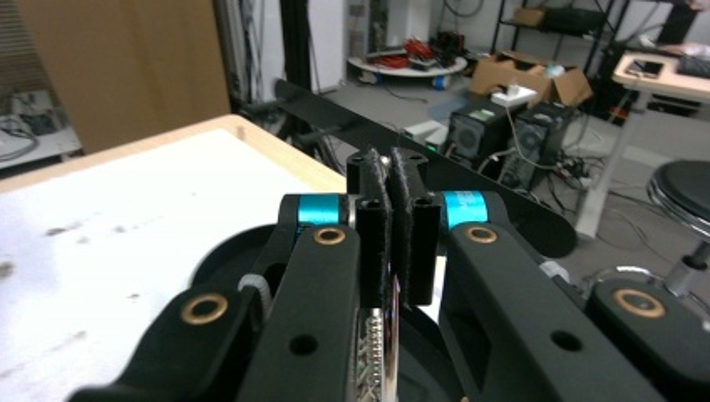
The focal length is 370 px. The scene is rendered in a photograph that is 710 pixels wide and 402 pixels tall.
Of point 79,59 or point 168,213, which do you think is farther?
point 79,59

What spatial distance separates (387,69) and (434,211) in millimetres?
2875

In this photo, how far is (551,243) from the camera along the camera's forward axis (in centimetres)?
17.0

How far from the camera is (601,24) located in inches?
94.46

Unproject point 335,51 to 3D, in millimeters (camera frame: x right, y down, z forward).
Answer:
(-130, -1019, 2479)

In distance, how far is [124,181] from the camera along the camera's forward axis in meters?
0.52

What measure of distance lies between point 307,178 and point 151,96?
1.58 metres

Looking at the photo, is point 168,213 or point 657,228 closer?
point 168,213

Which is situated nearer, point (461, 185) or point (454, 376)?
point (461, 185)

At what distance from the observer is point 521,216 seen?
178mm

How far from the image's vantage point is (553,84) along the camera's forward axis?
2.10 m

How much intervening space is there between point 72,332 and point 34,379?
4.2cm

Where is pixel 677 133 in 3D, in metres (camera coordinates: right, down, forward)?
(1.188, -0.248, 1.331)

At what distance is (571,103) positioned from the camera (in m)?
2.17

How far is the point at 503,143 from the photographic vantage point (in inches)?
63.77

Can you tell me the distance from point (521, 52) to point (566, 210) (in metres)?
1.91

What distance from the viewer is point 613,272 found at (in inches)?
49.31

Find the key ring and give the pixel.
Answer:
(377,347)
